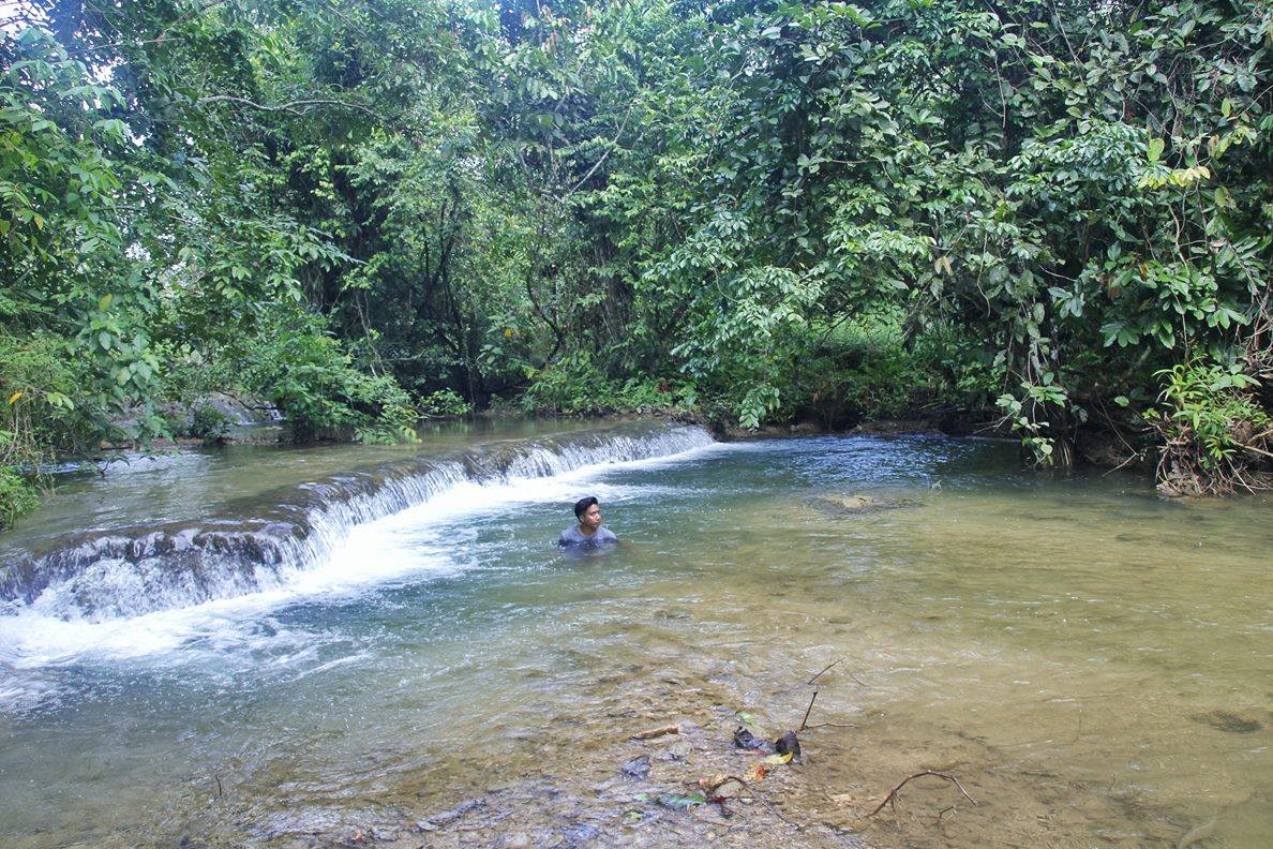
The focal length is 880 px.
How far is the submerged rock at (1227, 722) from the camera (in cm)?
393.6
